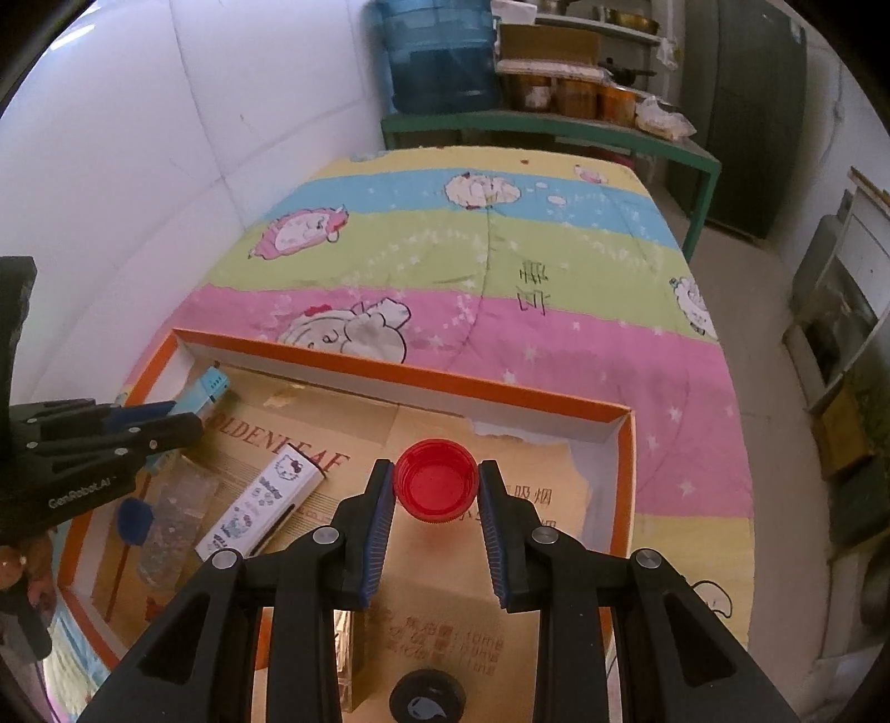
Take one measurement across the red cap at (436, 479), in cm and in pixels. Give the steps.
Real size ~ 3.0 cm
Edges: (436, 438), (436, 523)
Size in the image = 523 - 438 = 85 px
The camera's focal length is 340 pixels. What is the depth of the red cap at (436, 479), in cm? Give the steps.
Depth = focal length * real size / size in the image = 340 * 3.0 / 85 = 12.0 cm
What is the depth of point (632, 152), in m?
1.09
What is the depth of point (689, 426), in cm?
15.9
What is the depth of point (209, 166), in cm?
27.9
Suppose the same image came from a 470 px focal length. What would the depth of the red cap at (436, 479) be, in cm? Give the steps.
Depth = focal length * real size / size in the image = 470 * 3.0 / 85 = 16.6 cm
